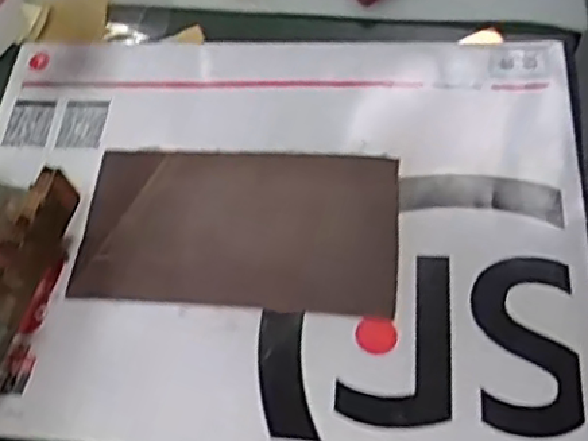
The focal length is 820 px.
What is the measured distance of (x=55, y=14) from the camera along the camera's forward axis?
0.524m

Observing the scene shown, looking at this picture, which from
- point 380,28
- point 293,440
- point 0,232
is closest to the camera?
point 293,440

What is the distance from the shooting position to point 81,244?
0.429 m

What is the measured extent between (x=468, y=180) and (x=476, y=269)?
5.0cm

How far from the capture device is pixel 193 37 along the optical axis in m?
0.494

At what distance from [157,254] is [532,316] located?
7.27 inches

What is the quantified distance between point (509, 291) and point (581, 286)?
0.032m

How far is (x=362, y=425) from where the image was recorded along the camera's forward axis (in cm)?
36.7

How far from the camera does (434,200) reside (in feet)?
1.384

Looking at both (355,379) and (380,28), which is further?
(380,28)

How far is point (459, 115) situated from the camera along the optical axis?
0.445 metres

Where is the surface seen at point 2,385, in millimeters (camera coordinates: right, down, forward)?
(-141, 79, 391)

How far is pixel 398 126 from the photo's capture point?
44.3 centimetres

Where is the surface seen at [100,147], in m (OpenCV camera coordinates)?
(-0.110, -0.041, 0.457)

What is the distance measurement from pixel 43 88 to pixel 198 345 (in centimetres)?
19.8

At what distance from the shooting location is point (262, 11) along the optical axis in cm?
50.0

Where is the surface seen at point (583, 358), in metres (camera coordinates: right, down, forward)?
(0.125, 0.059, 0.369)

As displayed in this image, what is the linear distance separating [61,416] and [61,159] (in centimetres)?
15.1

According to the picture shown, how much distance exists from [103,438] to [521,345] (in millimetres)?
194

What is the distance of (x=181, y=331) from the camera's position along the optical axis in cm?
39.5

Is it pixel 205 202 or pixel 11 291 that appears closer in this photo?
pixel 11 291

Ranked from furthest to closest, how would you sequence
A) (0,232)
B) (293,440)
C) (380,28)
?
(380,28) → (0,232) → (293,440)

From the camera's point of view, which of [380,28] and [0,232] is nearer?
[0,232]
